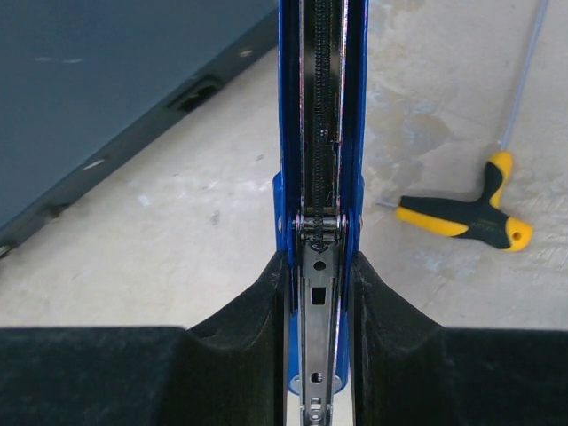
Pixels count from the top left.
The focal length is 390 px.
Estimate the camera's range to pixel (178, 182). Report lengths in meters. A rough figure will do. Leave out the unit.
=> 0.27
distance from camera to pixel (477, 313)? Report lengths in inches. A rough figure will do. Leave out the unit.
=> 9
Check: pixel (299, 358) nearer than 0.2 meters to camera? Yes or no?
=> Yes
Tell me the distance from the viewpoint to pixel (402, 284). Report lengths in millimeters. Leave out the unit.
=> 240
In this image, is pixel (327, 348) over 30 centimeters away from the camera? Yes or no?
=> No
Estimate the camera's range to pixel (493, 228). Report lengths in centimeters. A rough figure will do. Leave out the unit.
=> 21
